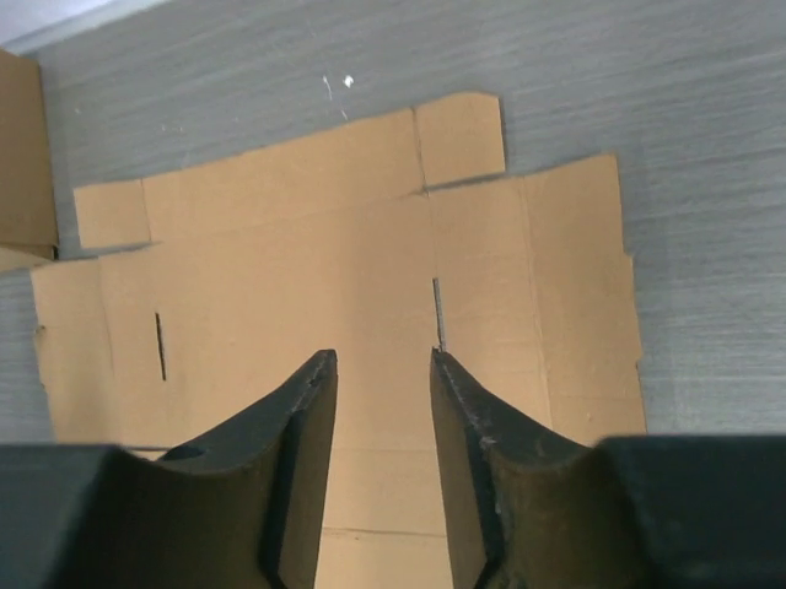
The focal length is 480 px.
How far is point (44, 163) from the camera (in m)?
0.463
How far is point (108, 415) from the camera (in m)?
0.451
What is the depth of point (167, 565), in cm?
4.5
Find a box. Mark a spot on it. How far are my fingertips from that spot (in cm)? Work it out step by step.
Where the fingertips would meet: at (379, 358), depth ≈ 14.9 cm
Box: at (28, 226), depth ≈ 44.3 cm
Forward = object depth − fingertip depth = 44.3 − 14.9 = 29.4 cm
Right of the fingertips ≈ -33.0 cm
Down from the fingertips ≈ -8.6 cm
Total distance = √(forward² + right² + down²) = √(29.4² + (-33.0)² + (-8.6)²) = 45.0 cm
